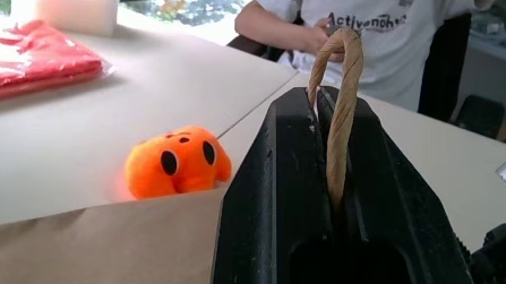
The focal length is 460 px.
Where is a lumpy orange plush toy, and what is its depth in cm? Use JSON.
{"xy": [182, 161], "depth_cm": 37.1}
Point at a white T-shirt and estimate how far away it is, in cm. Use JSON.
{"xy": [396, 8], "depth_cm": 103.0}
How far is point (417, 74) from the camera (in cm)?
109.0
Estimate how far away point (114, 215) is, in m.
0.33
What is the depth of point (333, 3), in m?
1.07
